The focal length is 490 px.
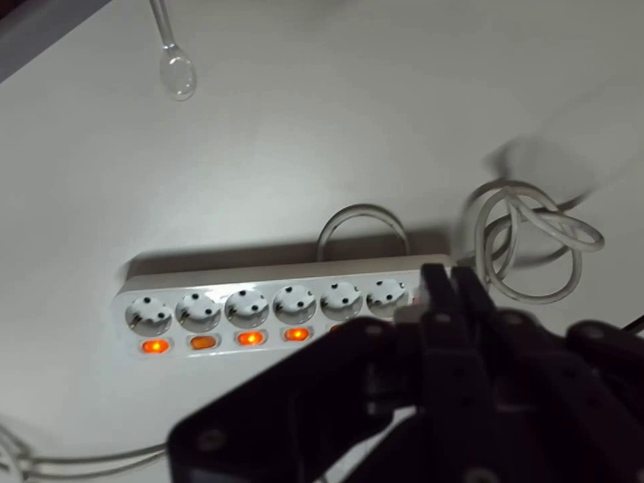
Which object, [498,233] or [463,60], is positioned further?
[498,233]

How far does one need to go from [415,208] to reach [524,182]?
0.372 feet

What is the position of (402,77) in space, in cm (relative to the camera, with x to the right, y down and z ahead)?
(7.1, -14.4, 42.9)

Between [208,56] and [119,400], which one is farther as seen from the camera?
[119,400]

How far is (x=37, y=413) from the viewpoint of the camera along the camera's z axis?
19.94 inches

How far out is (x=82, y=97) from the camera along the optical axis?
41.1 cm

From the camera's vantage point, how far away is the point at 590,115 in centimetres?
46.0

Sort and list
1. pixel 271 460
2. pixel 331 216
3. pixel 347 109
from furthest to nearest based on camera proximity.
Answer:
1. pixel 331 216
2. pixel 347 109
3. pixel 271 460

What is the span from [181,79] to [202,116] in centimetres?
3.2

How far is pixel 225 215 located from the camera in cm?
45.7

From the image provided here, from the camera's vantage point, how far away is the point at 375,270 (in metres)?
0.442

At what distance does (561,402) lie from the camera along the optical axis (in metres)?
0.086

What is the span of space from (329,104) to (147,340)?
26.3cm

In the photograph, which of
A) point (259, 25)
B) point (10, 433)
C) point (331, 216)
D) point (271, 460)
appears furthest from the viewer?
point (10, 433)

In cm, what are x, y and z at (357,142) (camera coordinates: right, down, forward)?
(3.3, -9.0, 44.5)

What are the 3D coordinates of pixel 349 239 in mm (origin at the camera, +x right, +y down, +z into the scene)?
(27, -2, 477)

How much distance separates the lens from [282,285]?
436mm

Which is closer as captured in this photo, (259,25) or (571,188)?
(259,25)

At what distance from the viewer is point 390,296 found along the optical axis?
46.3 centimetres

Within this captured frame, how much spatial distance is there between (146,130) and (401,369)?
36.7cm

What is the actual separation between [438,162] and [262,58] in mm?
182

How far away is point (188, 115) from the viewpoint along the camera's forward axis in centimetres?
42.3

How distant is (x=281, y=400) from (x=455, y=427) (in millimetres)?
34
